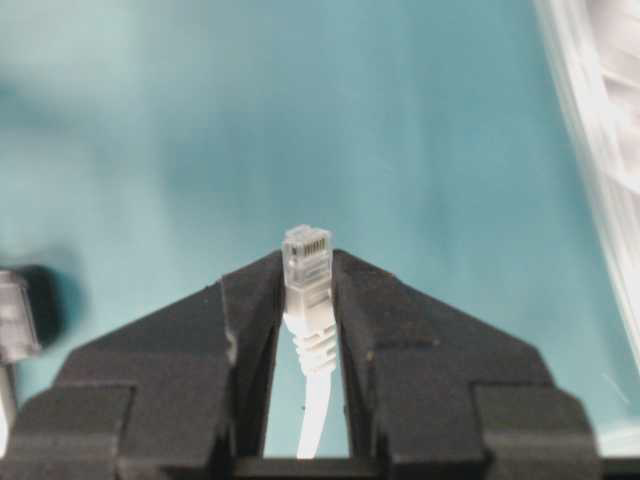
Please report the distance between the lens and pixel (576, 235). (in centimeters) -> Its depth is about 22.9 cm.
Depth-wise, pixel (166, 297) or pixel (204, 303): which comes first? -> It's pixel (204, 303).
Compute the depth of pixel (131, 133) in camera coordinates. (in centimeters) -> 24.5 cm, roughly.
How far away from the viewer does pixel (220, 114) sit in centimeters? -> Close to 23.9 cm.
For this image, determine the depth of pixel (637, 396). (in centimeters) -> Around 23.6 cm.
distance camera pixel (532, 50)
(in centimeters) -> That's 22.2 cm.
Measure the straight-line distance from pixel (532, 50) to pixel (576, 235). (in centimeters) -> Best guess: 6.6 cm.
